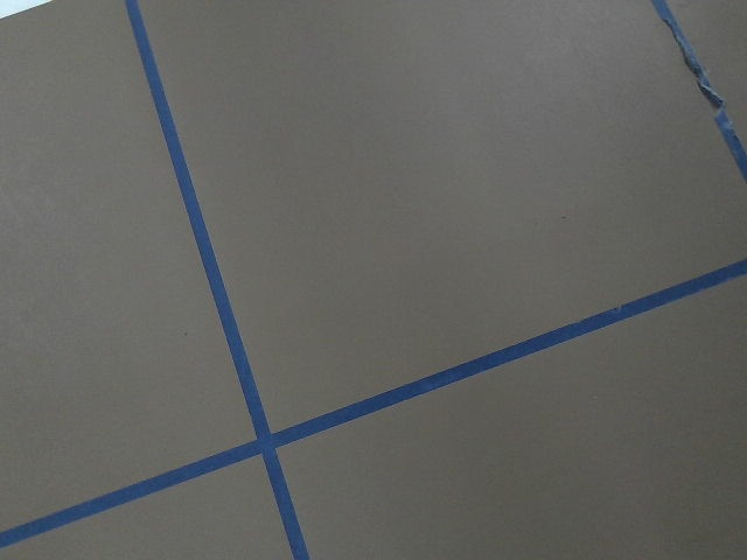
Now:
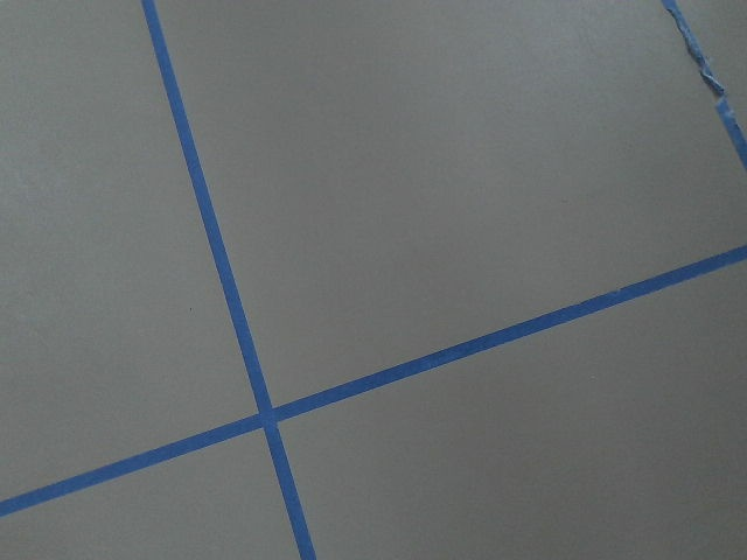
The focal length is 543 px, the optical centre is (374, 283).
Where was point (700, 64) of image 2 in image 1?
[698, 75]
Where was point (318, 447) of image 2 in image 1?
[318, 472]
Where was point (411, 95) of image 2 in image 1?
[406, 111]
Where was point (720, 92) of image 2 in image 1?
[719, 103]
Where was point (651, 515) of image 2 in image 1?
[657, 535]
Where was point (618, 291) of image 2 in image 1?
[619, 307]
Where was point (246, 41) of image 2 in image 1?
[238, 59]
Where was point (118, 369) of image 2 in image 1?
[113, 396]
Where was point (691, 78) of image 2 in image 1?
[689, 89]
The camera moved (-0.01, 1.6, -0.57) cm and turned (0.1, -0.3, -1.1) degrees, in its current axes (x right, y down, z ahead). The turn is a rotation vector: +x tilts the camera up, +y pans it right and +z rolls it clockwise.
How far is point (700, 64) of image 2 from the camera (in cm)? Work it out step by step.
In image 1: (698, 75)
Lens distortion: small
Without the rotation = (698, 75) rotated by (-0.1, 0.3, 1.1) degrees = (706, 82)
Parallax in y = 82 - 64 = 18 px
Pixels from centre = 82 - 283 = -201 px
Depth = (focal length · move down - pixels from centre · move ahead) / parallax = (543 · 1.6 - (-201) · (-0.57)) / 18 = (868.8 - 114.57) / 18 = 754.23 / 18 = 41.9 cm
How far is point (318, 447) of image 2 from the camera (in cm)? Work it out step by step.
In image 1: (318, 472)
Lens distortion: small
Without the rotation = (318, 472) rotated by (-0.1, 0.3, 1.1) degrees = (317, 472)
Parallax in y = 472 - 447 = 25 px
Pixels from centre = 472 - 283 = 189 px
Depth = (focal length · move down - pixels from centre · move ahead) / parallax = (543 · 1.6 - 189 · (-0.57)) / 25 = (868.8 - (-107.73)) / 25 = 976.53 / 25 = 39.1 cm
